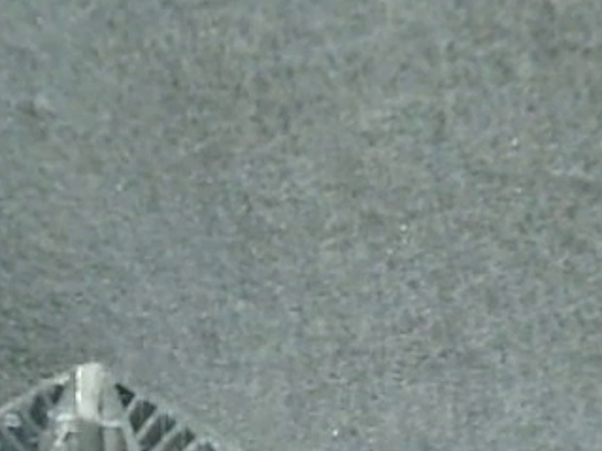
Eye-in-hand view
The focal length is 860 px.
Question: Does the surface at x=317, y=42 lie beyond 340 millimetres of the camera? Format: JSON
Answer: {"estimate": false}

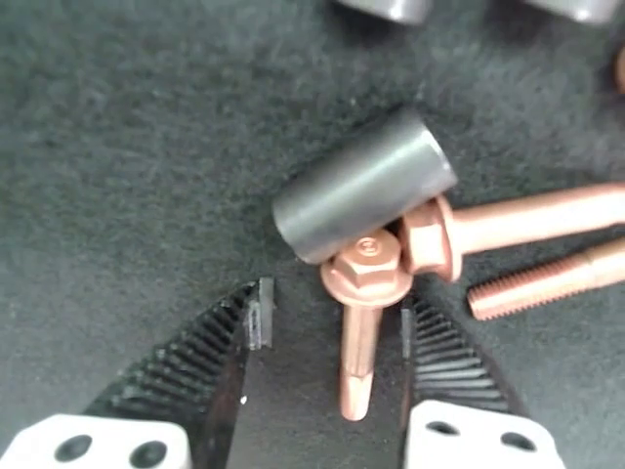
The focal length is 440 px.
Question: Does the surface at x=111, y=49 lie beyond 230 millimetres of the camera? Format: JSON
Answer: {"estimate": false}

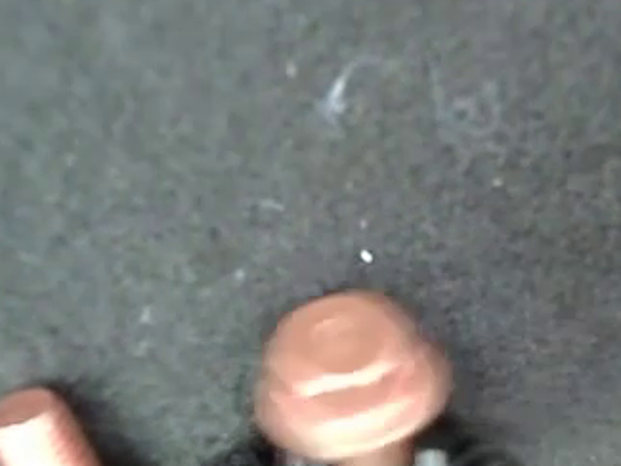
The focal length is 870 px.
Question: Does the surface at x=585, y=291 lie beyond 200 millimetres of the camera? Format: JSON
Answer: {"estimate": false}

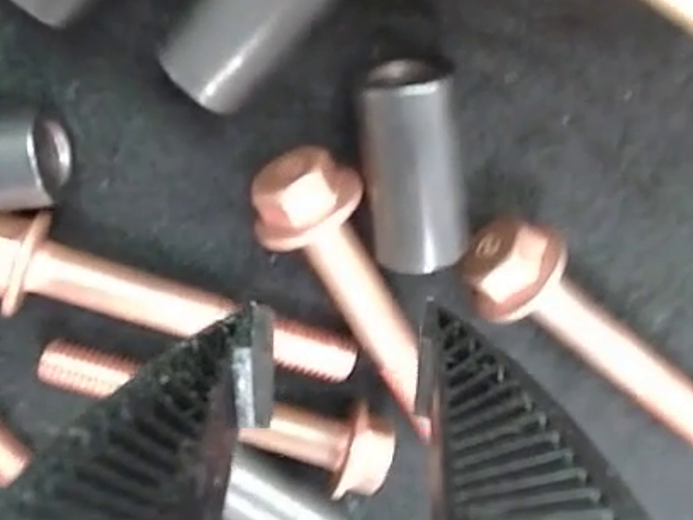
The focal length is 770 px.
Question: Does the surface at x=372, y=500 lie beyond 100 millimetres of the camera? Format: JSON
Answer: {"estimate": true}

